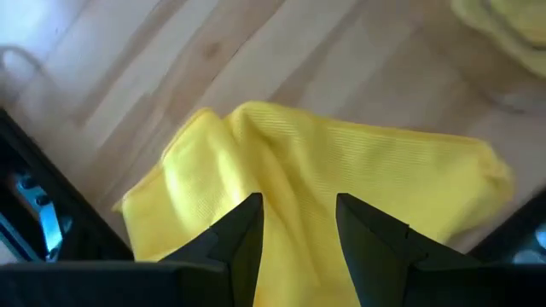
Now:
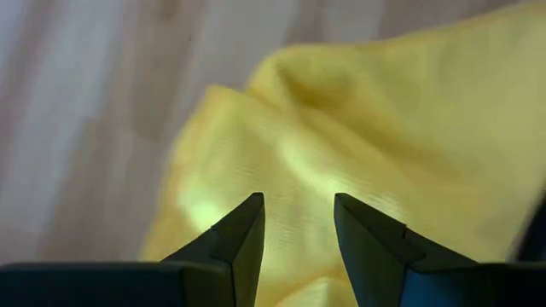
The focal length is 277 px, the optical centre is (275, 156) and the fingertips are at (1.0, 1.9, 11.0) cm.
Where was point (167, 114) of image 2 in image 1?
[185, 112]
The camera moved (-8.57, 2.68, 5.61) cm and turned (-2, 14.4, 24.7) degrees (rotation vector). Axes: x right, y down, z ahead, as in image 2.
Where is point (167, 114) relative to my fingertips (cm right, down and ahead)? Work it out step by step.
In image 1: (185, 112)
Lens distortion: small
Without the rotation = (185, 112) rotated by (2, -14.4, -24.7) degrees = (86, 159)
Shift in x = 86 − 167 = -81 px
Pixels from centre = 86 − 275 = -189 px
Depth = (focal length × move right − pixels from centre × move ahead) / shift = (277 × (-8.57) − (-189) × 5.61) / (-81) = (-2373.89 − (-1060.29)) / (-81) = -1313.6 / (-81) = 16.2 cm
Right of the camera = (x − centre x) × depth / focal length = (167 − 275) × 16.2 / 277 = -6.3 cm
Down from the camera = (y − centre y) × depth / focal length = (114 − 156) × 16.2 / 277 = -2.5 cm
Offset = (right, down, depth) − fingertips = (-6.3, -2.5, 16.2) − (1.0, 1.9, 11.0) = (-7.3, -4.4, 5.2) cm
Between the fingers? no
